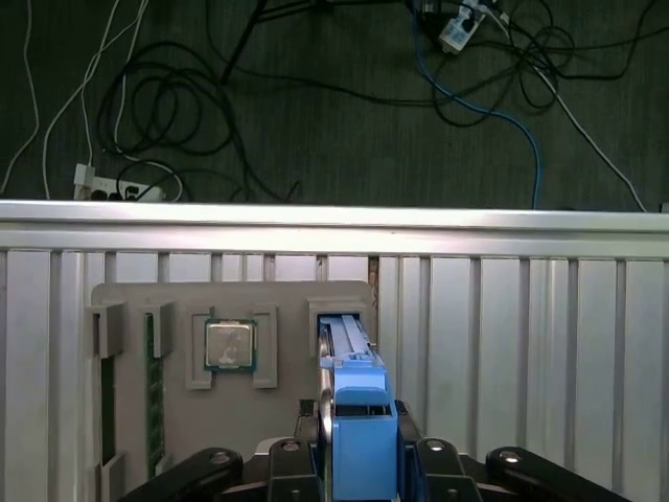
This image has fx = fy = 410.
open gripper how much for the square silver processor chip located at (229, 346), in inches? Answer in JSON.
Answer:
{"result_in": 1.4}
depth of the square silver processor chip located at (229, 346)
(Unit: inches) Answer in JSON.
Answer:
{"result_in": 11.5}
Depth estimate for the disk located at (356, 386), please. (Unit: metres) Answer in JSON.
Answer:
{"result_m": 0.137}
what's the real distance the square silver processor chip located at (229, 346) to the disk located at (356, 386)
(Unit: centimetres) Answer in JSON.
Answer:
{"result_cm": 17.8}
